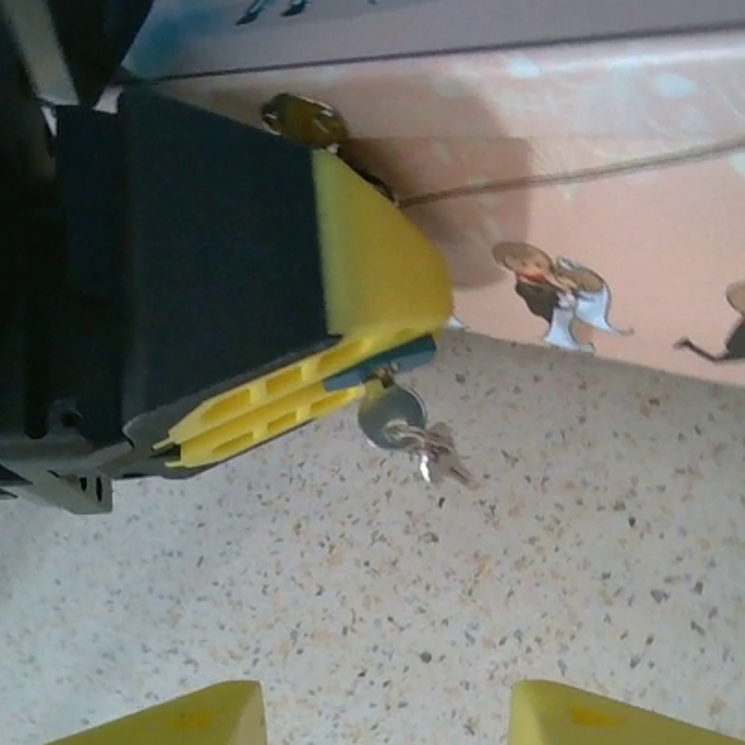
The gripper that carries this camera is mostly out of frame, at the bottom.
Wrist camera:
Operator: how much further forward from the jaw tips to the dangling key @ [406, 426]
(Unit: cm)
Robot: approx. 6.5 centimeters
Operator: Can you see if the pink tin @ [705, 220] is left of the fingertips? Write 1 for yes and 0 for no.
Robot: 0
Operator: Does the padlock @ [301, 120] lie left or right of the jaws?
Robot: left
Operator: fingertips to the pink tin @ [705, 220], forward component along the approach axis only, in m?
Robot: approx. 0.055 meters
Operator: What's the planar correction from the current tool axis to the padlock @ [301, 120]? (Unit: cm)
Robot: 1.7 centimeters to the left / 6.7 centimeters up
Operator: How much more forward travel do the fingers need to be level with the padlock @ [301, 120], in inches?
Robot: approx. 3.6 inches
